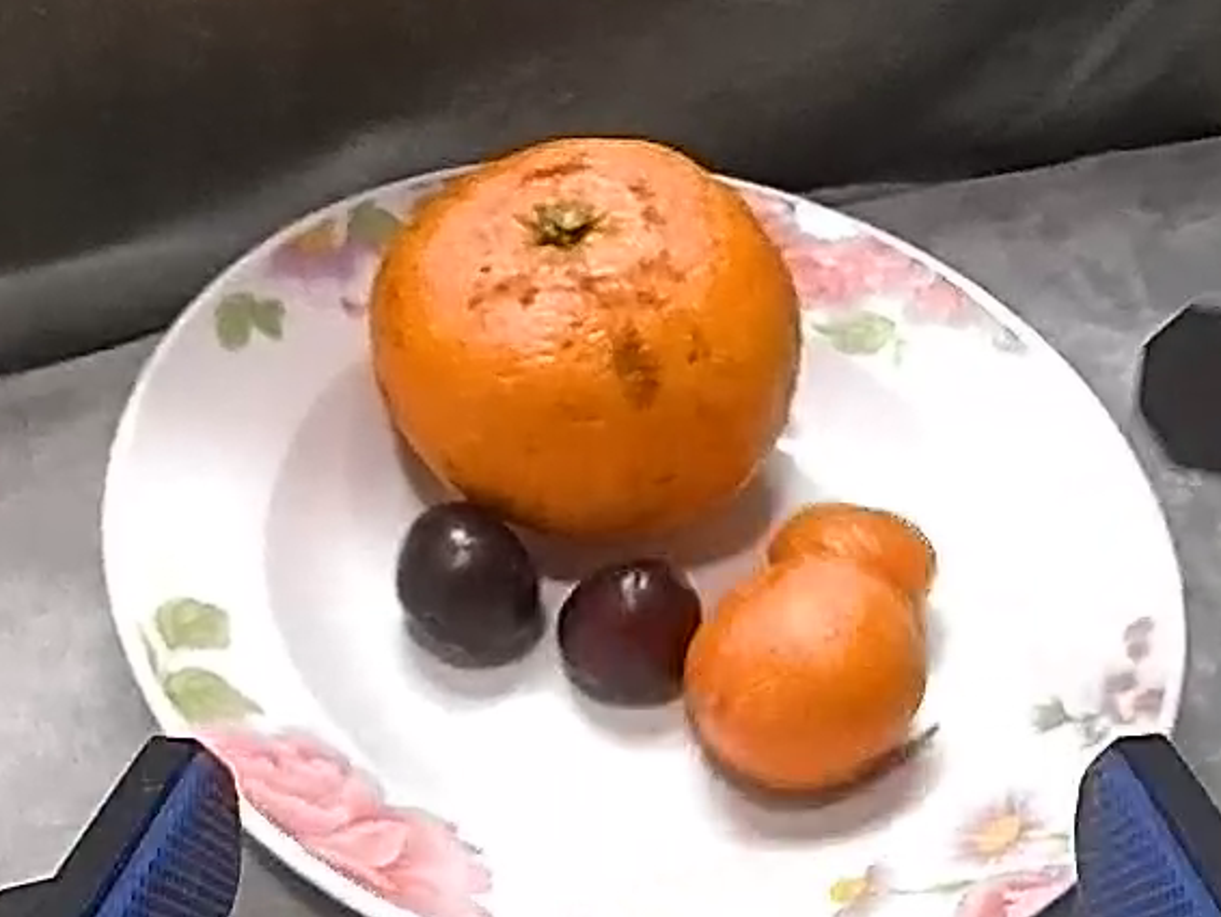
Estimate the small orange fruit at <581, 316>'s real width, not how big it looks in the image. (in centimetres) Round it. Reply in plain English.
Width-wise, the small orange fruit at <581, 316> comes in at 7 cm.
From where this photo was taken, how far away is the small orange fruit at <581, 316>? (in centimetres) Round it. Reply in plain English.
Measured from the camera, the small orange fruit at <581, 316> is 20 cm away.
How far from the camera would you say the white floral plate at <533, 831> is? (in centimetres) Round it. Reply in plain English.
The white floral plate at <533, 831> sits 18 cm from the camera.
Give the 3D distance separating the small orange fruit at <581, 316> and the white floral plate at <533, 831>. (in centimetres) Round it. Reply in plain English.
The distance of the small orange fruit at <581, 316> from the white floral plate at <533, 831> is about 8 cm.
